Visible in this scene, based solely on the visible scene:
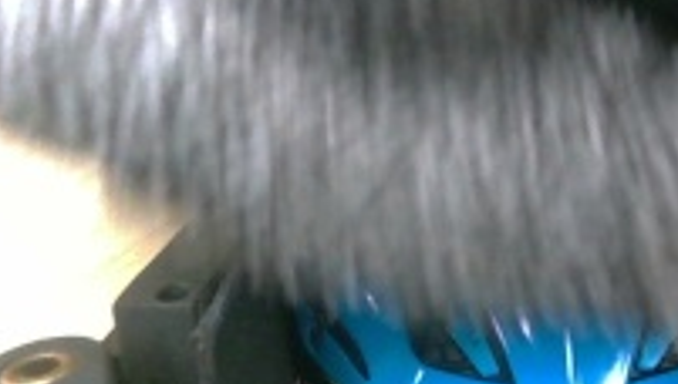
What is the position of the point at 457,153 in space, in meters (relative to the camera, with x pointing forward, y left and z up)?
(0.061, -0.010, 0.003)

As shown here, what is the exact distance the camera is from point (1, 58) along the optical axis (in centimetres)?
6.9

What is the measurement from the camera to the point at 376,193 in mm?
63

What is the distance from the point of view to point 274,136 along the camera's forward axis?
6.0cm

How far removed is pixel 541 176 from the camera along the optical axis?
0.06 metres

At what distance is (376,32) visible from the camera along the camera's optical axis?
6.2 centimetres

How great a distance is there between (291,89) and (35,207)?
79mm

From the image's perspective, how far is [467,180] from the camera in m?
0.06

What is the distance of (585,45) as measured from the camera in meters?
0.06

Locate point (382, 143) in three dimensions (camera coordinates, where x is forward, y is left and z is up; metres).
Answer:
(0.063, -0.004, 0.004)

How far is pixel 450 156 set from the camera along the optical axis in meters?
0.06

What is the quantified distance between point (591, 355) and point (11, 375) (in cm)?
5.6

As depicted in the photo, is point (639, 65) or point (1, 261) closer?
point (639, 65)

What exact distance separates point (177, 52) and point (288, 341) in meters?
0.04

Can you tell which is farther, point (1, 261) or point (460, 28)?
point (1, 261)

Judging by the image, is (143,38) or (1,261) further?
(1,261)

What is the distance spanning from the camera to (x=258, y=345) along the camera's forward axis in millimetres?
81

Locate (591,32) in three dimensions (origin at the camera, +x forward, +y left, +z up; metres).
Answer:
(0.057, -0.021, 0.013)
